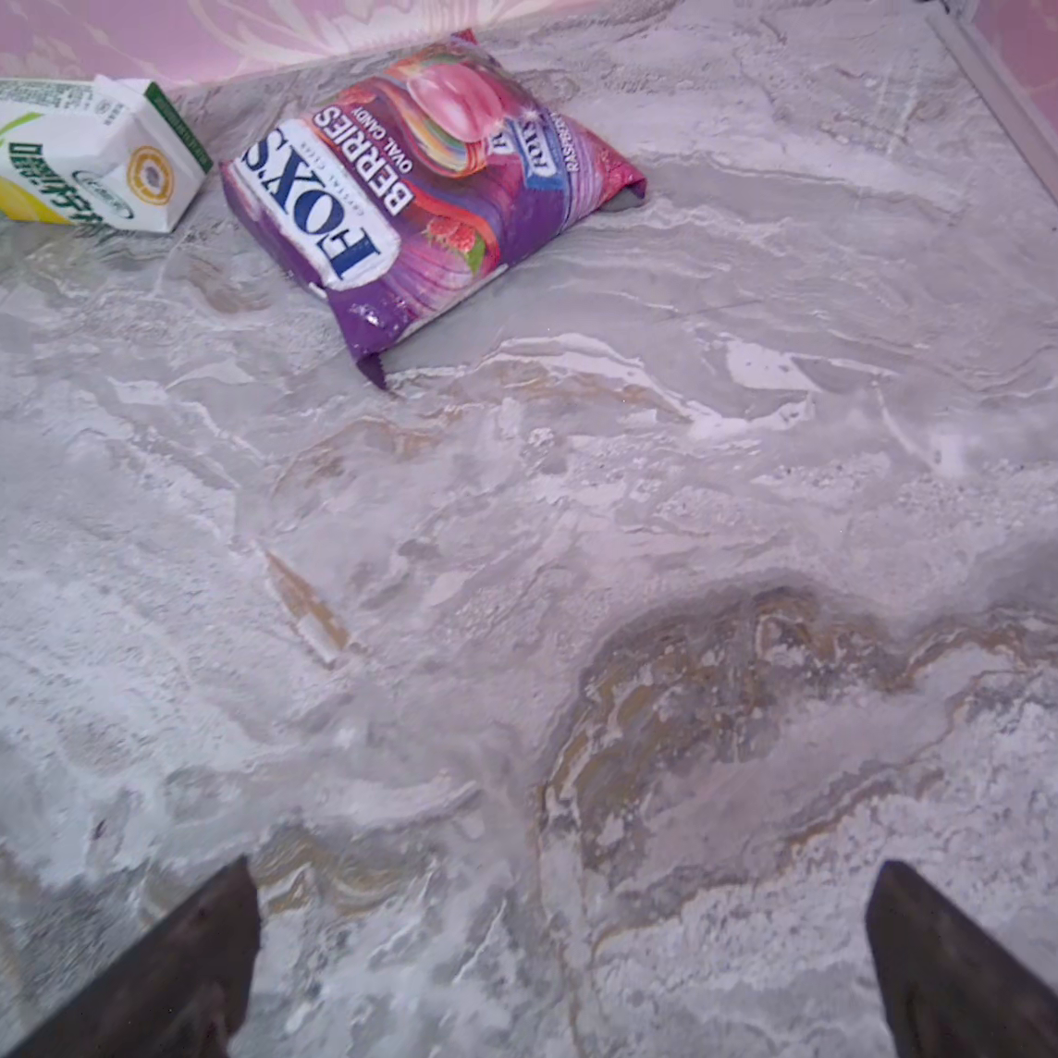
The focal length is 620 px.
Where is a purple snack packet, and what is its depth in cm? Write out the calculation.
Pixel: (424, 192)
Endpoints: (296, 281), (541, 103)
Span in pixels = √((541 − 296)² + (281 − 103)²) = 303 px
True span ≈ 12.4 cm
Depth = focal length × true span ÷ span in pixels = 620 × 12.4 ÷ 303 = 25.4 cm
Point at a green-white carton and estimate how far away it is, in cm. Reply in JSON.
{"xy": [30, 153], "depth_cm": 26.8}
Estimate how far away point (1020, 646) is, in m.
0.189
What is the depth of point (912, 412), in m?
0.227
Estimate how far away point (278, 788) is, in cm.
19.4
